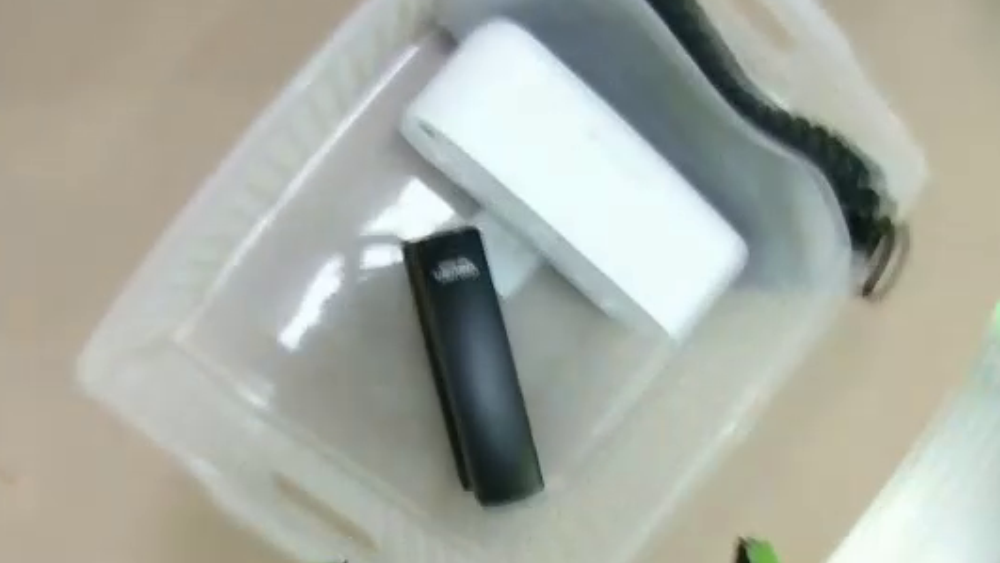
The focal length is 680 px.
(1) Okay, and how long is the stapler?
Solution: 0.108 meters
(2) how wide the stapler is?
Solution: 0.032 meters
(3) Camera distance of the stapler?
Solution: 0.264 meters
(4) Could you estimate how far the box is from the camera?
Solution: 0.231 meters
